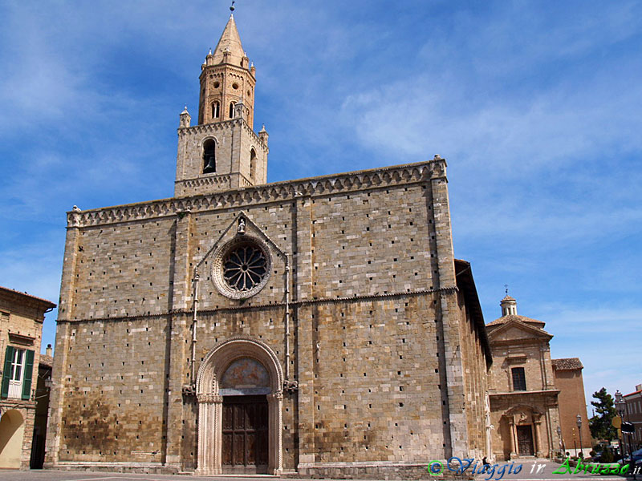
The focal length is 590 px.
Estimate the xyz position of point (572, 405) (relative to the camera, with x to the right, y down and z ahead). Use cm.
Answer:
(2018, 1323, 4728)

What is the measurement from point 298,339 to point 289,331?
0.46 m

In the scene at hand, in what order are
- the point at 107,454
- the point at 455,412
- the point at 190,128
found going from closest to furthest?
the point at 455,412
the point at 107,454
the point at 190,128

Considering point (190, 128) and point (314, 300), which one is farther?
point (190, 128)

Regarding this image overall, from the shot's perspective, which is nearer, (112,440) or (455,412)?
(455,412)

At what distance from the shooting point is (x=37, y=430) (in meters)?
26.4

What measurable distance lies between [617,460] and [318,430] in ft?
46.3

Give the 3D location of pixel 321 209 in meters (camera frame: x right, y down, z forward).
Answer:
(0.01, -1.13, 21.56)

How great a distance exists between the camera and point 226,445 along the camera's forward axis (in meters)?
20.5

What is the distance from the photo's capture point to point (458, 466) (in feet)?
57.4

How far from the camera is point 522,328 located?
41281mm

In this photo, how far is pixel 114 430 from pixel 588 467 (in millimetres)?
18900

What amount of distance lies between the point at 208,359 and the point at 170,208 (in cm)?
641

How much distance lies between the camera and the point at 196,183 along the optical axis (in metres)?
29.2

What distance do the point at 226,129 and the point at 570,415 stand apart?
36.1 metres

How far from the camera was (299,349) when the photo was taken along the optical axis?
1995cm

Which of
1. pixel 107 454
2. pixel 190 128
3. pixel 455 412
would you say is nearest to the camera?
pixel 455 412

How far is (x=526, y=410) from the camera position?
127ft

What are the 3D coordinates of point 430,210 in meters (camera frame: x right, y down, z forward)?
(3.76, -1.03, 20.22)

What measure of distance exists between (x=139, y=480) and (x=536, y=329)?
102ft

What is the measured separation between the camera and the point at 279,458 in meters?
19.2

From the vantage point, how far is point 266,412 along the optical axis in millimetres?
20500

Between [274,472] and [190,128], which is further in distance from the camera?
[190,128]
